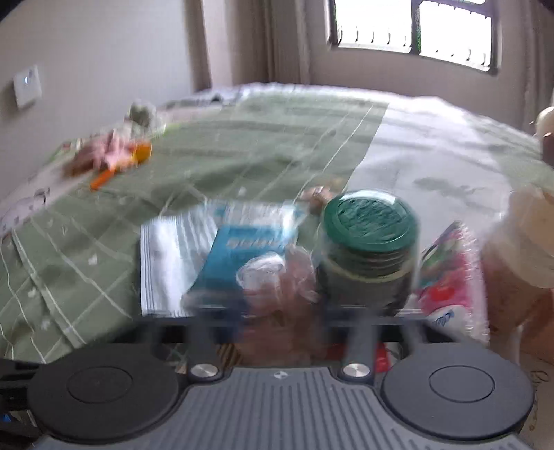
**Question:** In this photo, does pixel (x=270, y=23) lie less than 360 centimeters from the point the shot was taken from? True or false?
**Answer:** True

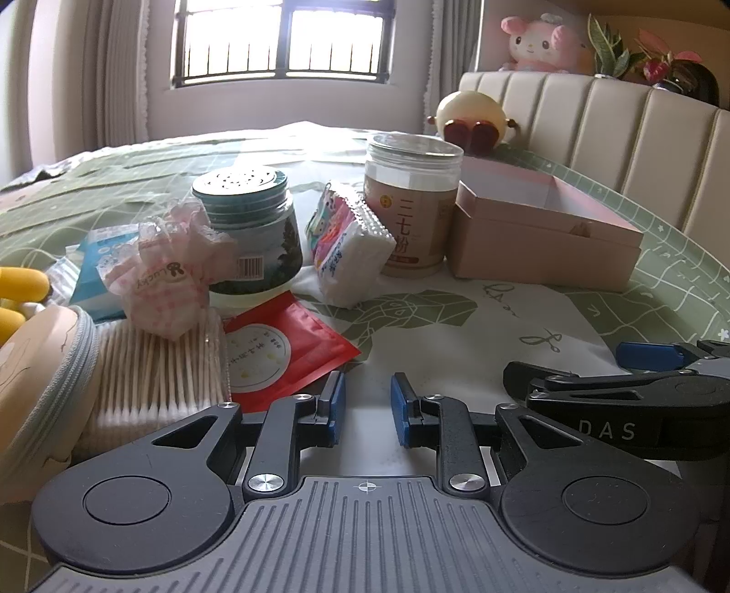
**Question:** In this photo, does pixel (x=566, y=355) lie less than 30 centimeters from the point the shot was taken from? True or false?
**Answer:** True

